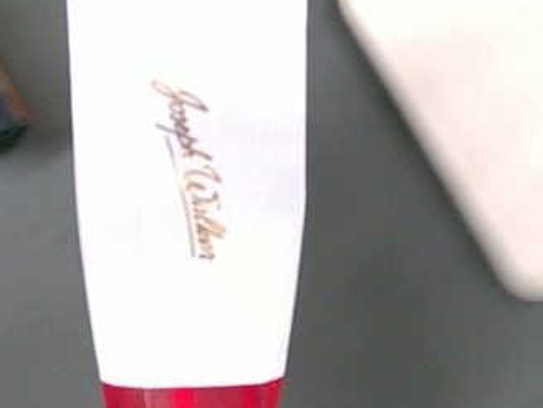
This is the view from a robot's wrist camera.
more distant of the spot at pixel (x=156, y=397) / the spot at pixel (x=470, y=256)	the spot at pixel (x=470, y=256)
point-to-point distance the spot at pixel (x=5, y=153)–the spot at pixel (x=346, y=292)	0.226 m
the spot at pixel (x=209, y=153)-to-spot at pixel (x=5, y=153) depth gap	0.274 m
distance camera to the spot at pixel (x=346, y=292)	0.417 m
